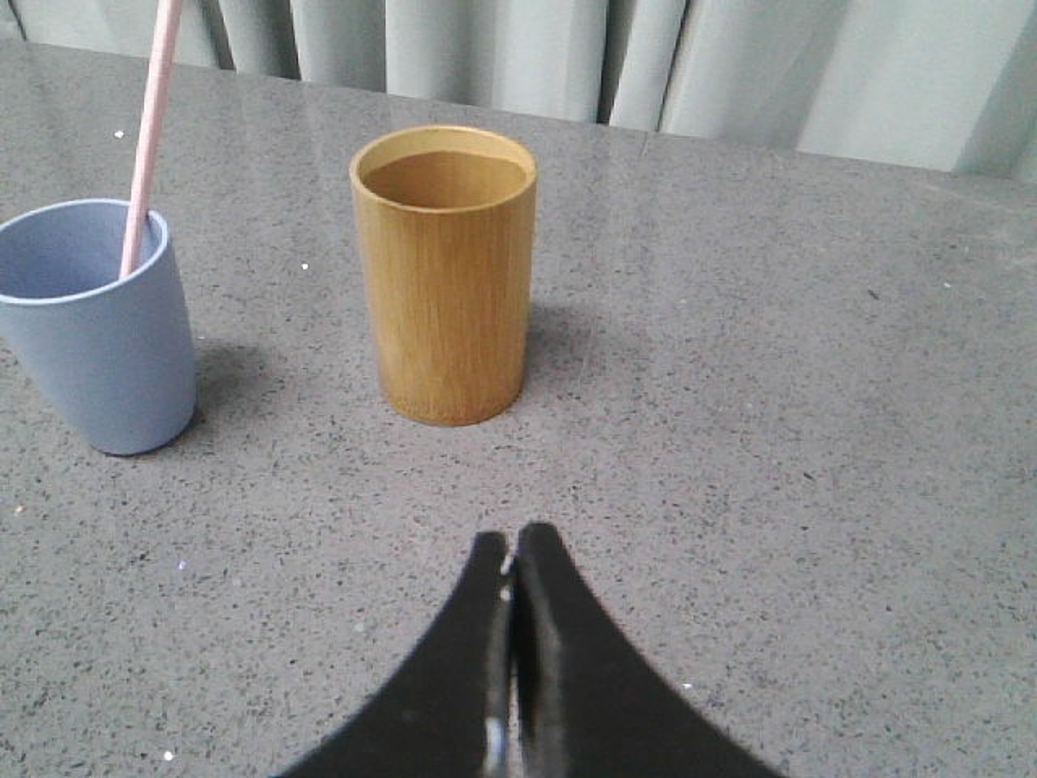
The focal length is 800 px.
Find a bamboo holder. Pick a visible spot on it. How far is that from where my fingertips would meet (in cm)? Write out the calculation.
Where the fingertips would meet: pixel (534, 589), depth ~ 11.7 cm
Bamboo holder: pixel (444, 195), depth ~ 39.4 cm
Ahead = object depth - fingertip depth = 39.4 - 11.7 = 27.7 cm
Right of the fingertips ~ -3.7 cm
Down from the fingertips ~ -11.8 cm
Distance = sqrt(ahead**2 + right**2 + down**2) = sqrt(27.7**2 + (-3.7)**2 + (-11.8)**2) = 30.3 cm
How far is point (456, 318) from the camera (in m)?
0.359
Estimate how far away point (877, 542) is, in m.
0.369
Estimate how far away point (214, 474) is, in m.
0.384
